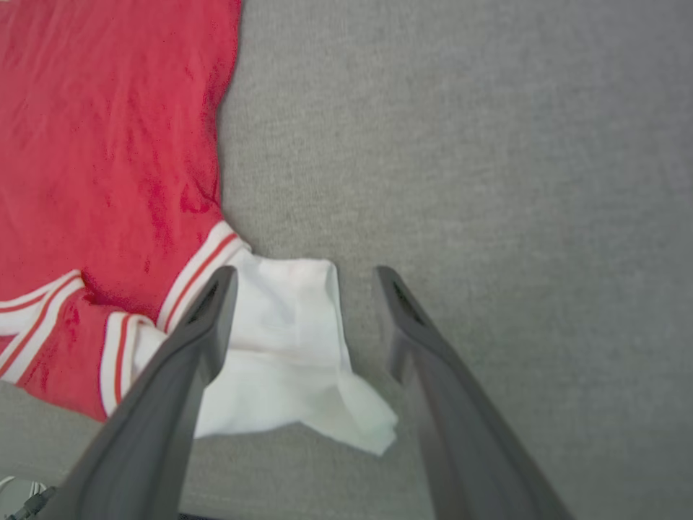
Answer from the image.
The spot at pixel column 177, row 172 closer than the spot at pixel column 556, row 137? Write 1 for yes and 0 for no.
0
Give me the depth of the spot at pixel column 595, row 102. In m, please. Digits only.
0.149
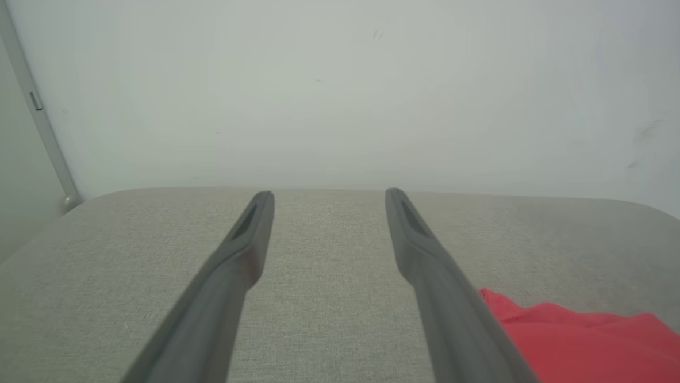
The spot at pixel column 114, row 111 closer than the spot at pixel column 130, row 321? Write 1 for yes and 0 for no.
0
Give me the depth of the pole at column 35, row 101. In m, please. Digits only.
0.520
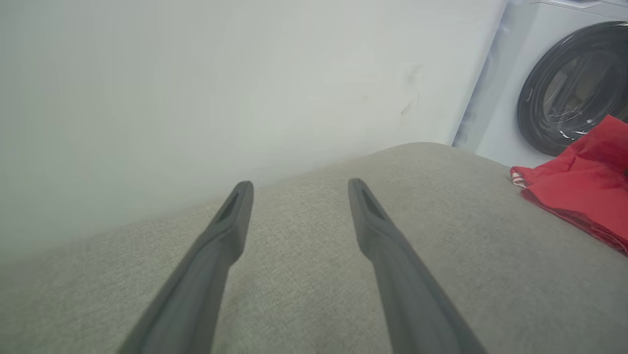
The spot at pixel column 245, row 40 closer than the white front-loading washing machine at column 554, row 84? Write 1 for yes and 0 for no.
1
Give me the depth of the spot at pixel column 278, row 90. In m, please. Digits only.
0.435
